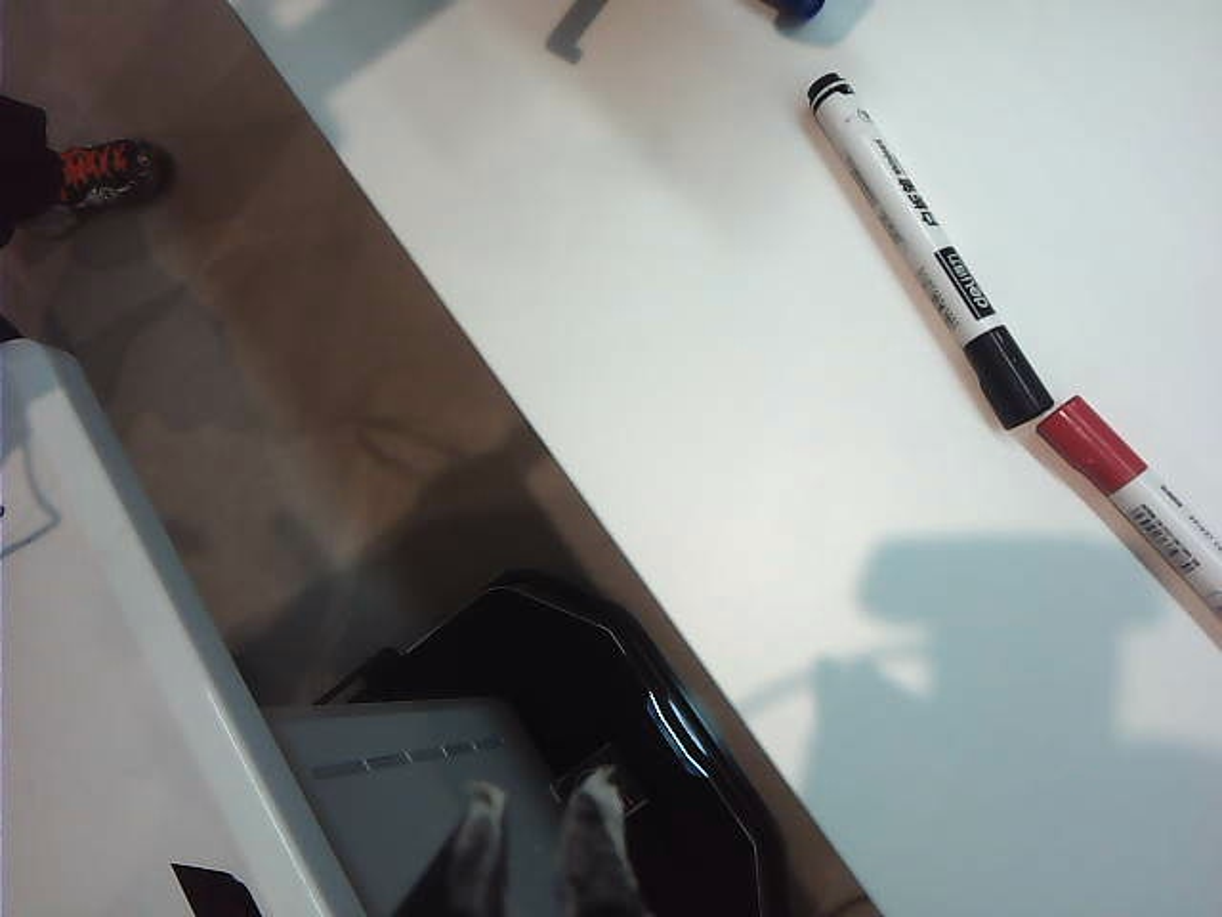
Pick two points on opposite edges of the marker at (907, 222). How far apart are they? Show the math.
True span ~ 14.5 cm
Endpoints: (818, 81), (1031, 419)
Span in the image = sqrt((1031 - 818)**2 + (419 - 81)**2) = 400 px
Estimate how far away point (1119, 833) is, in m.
0.27
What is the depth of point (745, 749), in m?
1.05
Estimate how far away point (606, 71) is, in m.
0.36
